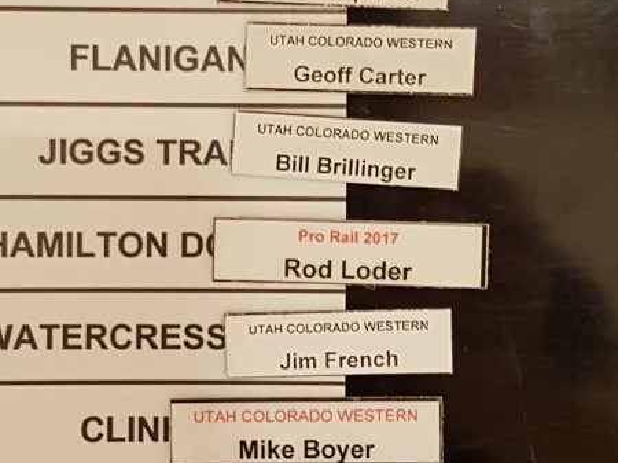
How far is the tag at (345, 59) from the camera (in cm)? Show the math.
Endpoints: (244, 57), (475, 62)
True span ≈ 5.0 cm
Apparent span = √((475 − 244)² + (62 − 57)²) = 231 px
Focal length ≈ 1480 px
Depth = focal length × true span ÷ apparent span = 1480 × 5.0 ÷ 231 = 32.0 cm
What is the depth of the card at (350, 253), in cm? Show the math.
Endpoints: (212, 251), (488, 256)
True span ≈ 6.0 cm
Apparent span = √((488 − 212)² + (256 − 251)²) = 276 px
Depth = focal length × true span ÷ apparent span = 1480 × 6.0 ÷ 276 = 32.2 cm
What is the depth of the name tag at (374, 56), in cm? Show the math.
Endpoints: (244, 57), (475, 63)
True span ≈ 5.0 cm
Apparent span = √((475 − 244)² + (63 − 57)²) = 231 px
Depth = focal length × true span ÷ apparent span = 1480 × 5.0 ÷ 231 = 32.0 cm
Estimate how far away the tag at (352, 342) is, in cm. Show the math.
Endpoints: (224, 349), (452, 342)
True span ≈ 5.1 cm
Apparent span = √((452 − 224)² + (349 − 342)²) = 228 px
Depth = focal length × true span ÷ apparent span = 1480 × 5.1 ÷ 228 = 33.1 cm
